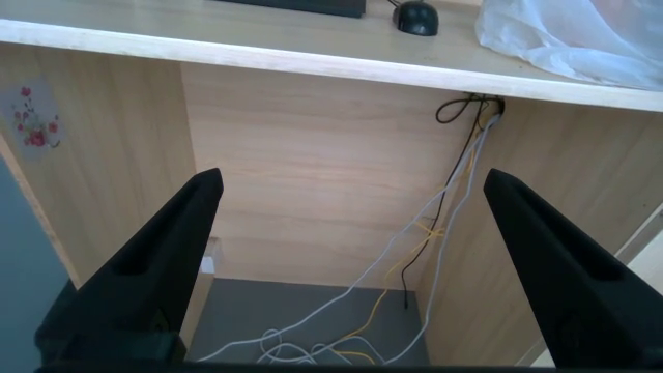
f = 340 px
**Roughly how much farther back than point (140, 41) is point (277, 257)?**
Approximately 0.855 metres.

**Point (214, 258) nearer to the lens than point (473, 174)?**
No.

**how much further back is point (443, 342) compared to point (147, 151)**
Approximately 0.293 metres.

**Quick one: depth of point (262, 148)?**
Approximately 0.873 metres.

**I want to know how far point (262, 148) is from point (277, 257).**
Approximately 0.419 metres.

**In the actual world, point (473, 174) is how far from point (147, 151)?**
Approximately 0.742 metres.

